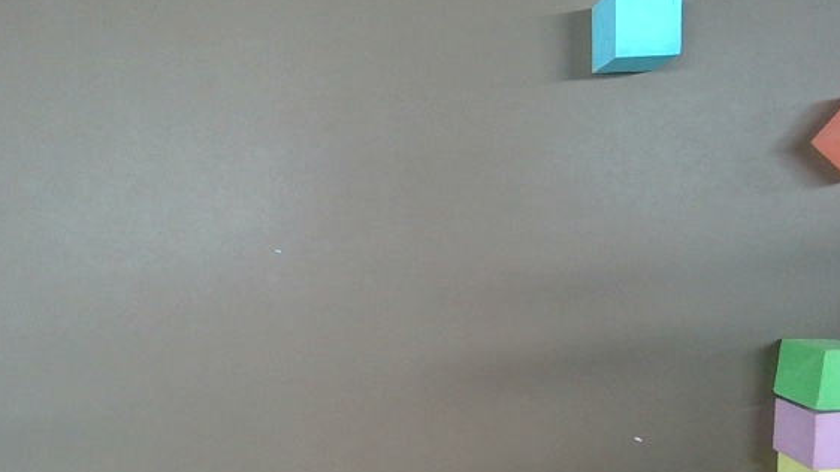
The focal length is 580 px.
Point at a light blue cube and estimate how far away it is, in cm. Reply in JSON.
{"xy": [637, 20], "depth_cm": 50.8}
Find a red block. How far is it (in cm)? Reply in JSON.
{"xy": [833, 144], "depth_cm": 57.5}
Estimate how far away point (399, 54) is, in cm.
56.8
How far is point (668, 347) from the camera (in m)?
0.614
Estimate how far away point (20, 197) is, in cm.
58.7
